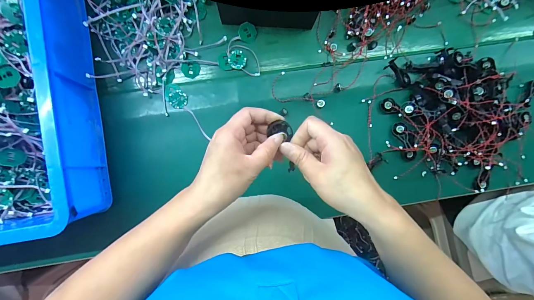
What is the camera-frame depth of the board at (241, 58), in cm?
53.2
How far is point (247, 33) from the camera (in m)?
0.527
